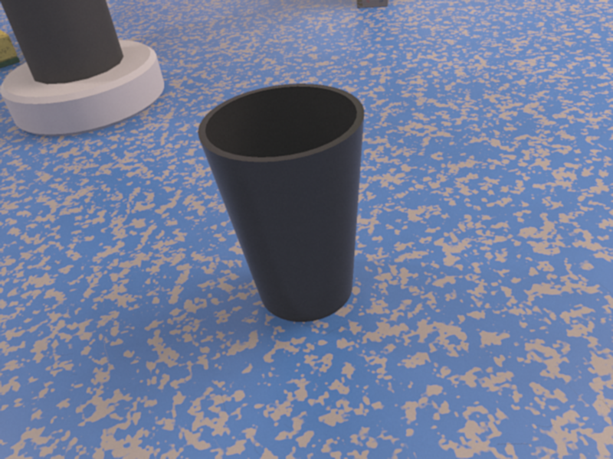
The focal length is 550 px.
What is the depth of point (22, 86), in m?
0.457
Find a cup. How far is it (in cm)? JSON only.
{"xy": [292, 193], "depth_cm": 20.7}
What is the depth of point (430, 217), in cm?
31.6
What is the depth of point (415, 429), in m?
0.213
